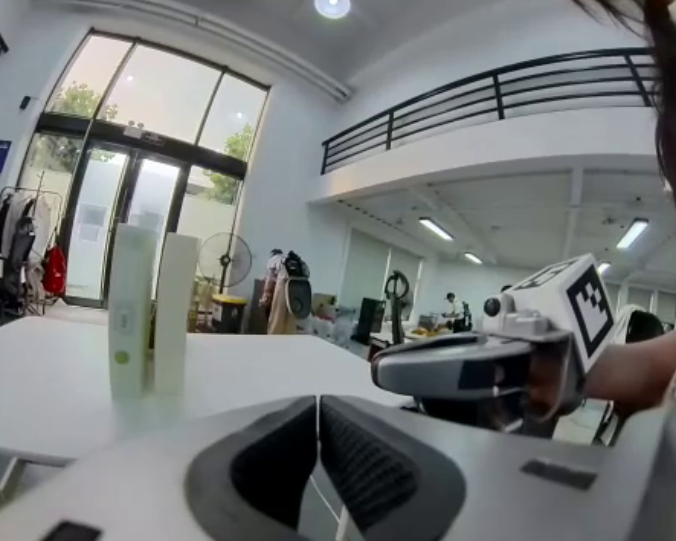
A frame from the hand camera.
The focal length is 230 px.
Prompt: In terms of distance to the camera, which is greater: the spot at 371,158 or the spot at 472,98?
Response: spot at 371,158

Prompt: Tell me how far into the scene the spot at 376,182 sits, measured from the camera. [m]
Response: 2.89

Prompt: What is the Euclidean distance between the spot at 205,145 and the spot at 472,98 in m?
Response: 3.78

